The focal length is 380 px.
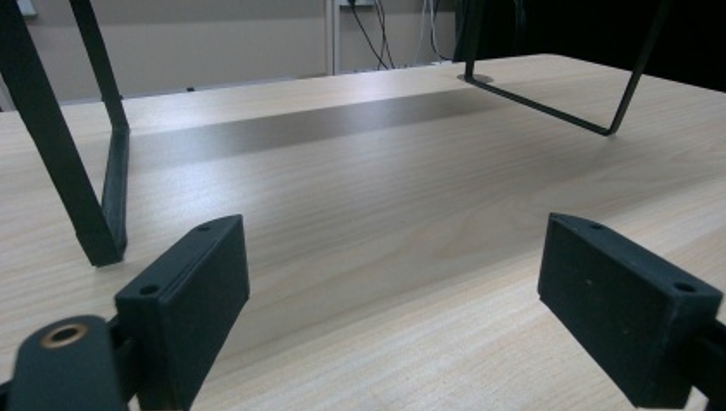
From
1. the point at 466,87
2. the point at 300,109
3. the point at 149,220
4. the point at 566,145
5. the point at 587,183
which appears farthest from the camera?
the point at 466,87

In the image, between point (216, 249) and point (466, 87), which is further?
point (466, 87)

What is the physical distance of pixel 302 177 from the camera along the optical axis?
0.32 metres

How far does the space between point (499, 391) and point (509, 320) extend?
43mm

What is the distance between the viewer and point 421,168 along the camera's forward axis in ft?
1.13

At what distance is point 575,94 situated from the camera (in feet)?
1.93

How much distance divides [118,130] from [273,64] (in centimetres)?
173.2

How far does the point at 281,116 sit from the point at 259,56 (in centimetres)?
166.7

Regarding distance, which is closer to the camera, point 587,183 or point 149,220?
point 149,220

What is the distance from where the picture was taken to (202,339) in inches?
2.97

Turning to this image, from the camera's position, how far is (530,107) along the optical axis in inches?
20.39

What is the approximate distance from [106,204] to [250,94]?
304 millimetres

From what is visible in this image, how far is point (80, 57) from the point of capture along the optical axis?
1.60 m

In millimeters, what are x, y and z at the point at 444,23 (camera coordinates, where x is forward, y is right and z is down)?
(2194, 477, -1070)

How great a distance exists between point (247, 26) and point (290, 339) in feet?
6.47

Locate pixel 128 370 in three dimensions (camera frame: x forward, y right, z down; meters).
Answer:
(0.062, -0.039, 0.027)

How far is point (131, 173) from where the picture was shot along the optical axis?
0.32 metres

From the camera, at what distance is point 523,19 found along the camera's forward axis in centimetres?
133.8

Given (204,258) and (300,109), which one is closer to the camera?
(204,258)

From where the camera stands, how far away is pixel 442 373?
0.17 meters

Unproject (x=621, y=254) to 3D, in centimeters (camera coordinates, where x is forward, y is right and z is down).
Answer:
(7.6, 5.3, 1.0)

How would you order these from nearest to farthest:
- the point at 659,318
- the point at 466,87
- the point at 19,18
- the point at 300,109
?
the point at 659,318 < the point at 19,18 < the point at 300,109 < the point at 466,87

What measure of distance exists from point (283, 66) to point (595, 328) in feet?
6.93
